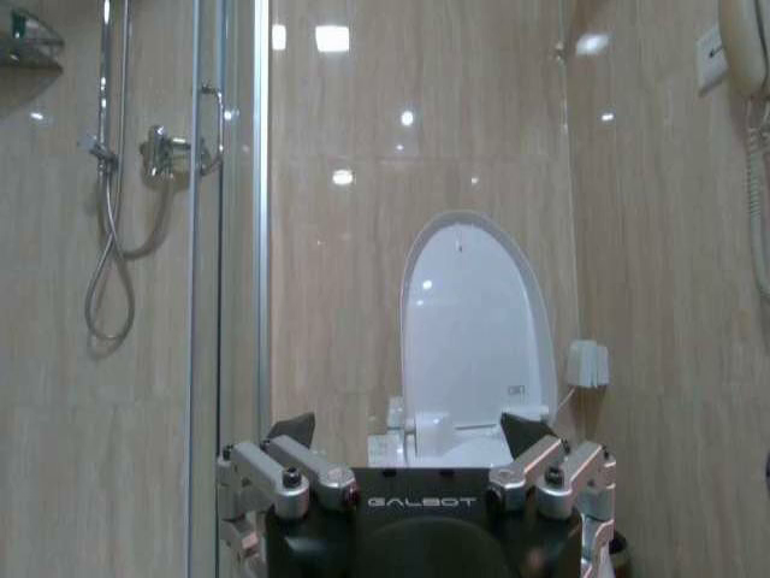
the toilet lid width estimate: 15 in.
the toilet lid range from camera: 41 in.
